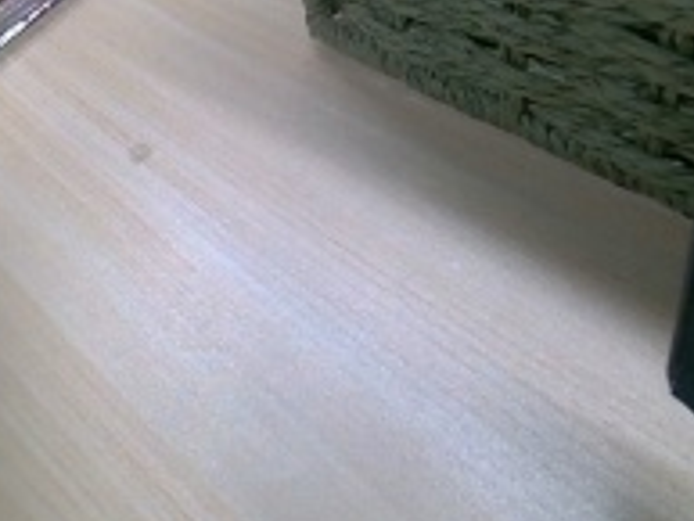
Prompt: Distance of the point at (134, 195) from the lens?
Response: 17.8 centimetres

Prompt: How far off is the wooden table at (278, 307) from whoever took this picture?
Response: 15.5 centimetres

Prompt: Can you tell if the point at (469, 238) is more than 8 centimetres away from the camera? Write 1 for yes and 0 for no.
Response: 1

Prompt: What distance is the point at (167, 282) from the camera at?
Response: 16.3 centimetres

